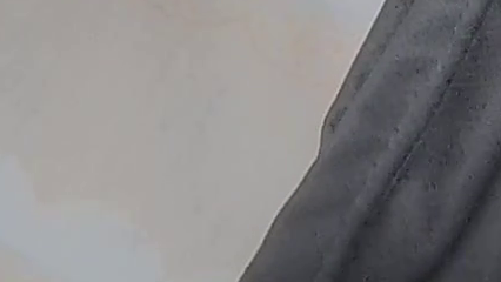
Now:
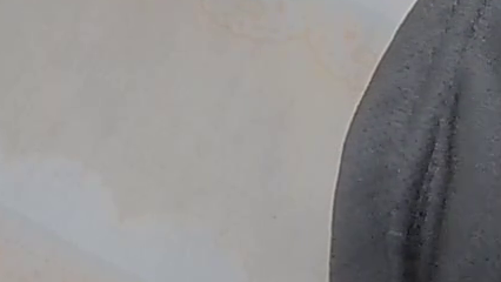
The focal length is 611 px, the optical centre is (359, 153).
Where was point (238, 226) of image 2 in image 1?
[160, 217]
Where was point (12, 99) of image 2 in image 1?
out of view
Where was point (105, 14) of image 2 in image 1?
out of view
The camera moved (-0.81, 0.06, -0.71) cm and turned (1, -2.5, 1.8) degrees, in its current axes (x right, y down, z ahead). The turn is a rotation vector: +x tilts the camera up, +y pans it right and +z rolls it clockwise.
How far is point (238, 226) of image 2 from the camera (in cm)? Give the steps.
Match in image 1: (160, 217)
Lens distortion: too large to triangulate
Estimated depth ≈ 12.2 cm
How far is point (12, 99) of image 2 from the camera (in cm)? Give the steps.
Match in image 1: out of view, so can't triangulate
Estimated depth ≈ 12.2 cm
